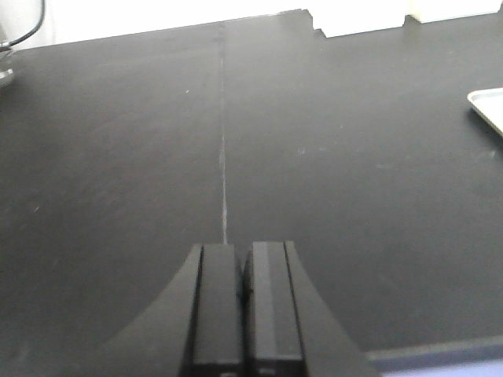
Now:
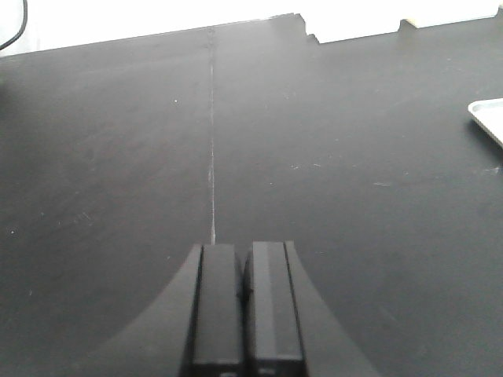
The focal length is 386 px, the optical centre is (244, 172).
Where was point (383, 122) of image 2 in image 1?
[387, 111]
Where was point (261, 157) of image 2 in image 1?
[269, 142]
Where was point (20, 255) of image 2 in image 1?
[44, 228]
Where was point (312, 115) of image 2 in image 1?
[318, 104]
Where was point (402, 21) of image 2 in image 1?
[406, 17]
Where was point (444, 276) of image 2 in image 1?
[439, 246]
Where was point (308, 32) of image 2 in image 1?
[315, 27]
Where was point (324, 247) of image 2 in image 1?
[328, 222]
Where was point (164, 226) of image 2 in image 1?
[178, 203]
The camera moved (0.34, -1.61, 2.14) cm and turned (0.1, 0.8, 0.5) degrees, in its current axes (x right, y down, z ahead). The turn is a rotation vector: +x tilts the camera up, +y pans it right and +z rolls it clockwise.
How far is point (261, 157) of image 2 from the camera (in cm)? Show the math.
Same point in image 1: (269, 142)
Lens distortion: small
Corrected for the turn = (269, 142) rotated by (-0.1, -0.8, -0.5) degrees = (263, 143)
Parallax in y = 143 - 157 = -14 px
Pixels from centre = 143 - 172 = -29 px
Depth = (focal length * move down - pixels from centre * move ahead) / parallax = (386 * (-1.61) - (-29) * 2.14) / (-14) = (-621.46 - (-62.06)) / (-14) = -559.4 / (-14) = 40.0 cm
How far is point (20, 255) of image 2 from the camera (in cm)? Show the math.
Same point in image 1: (44, 228)
Lens distortion: small
Corrected for the turn = (44, 228) rotated by (-0.1, -0.8, -0.5) degrees = (38, 231)
Parallax in y = 231 - 255 = -24 px
Pixels from centre = 231 - 172 = 59 px
Depth = (focal length * move down - pixels from centre * move ahead) / parallax = (386 * (-1.61) - 59 * 2.14) / (-24) = (-621.46 - 126.26) / (-24) = -747.72 / (-24) = 31.2 cm
